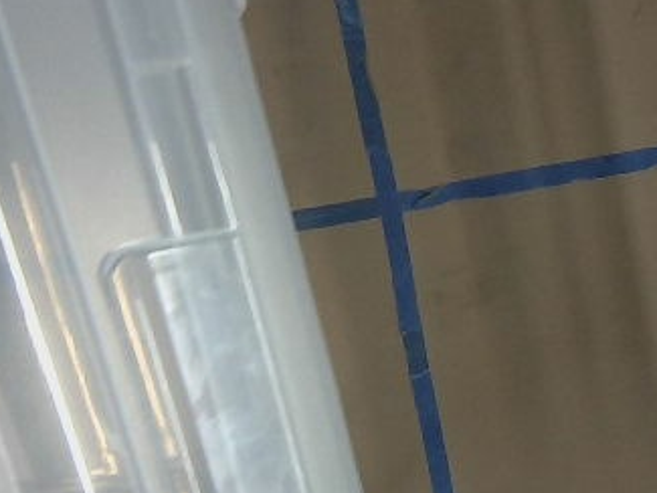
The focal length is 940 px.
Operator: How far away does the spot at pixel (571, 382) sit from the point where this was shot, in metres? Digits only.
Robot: 0.442
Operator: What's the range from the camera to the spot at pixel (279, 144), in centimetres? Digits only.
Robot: 42.5
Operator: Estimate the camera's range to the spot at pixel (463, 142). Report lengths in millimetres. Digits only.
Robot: 417
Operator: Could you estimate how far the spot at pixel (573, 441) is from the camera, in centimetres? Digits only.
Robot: 45.0
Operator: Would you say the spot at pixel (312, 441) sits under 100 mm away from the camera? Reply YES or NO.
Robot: NO
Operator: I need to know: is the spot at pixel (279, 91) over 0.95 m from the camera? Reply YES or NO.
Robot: NO
